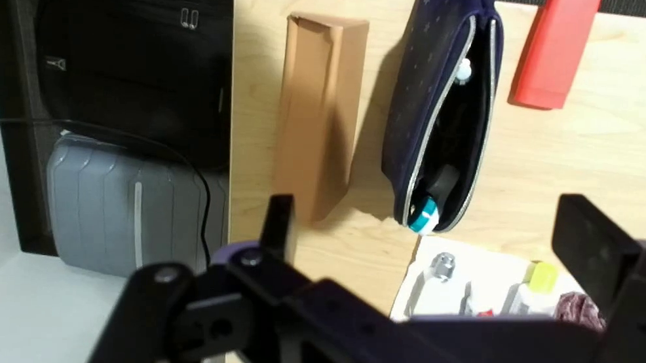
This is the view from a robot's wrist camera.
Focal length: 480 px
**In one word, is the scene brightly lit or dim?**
Bright

**Determine the distance from the pouch at x=414, y=99 to the surface at x=609, y=140. Tell me briefly.**
About 0.209 m apart.

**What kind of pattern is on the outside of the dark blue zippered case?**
small light specks

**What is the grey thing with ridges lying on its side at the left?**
a suitcase

**Quick one: depth of the surface at x=559, y=332? Tell me briefly.**
Depth: 0.093 m.

**Does the pouch at x=414, y=99 or the surface at x=609, y=140 sit farther from the camera? Tell me briefly.**
The surface at x=609, y=140 is farther.

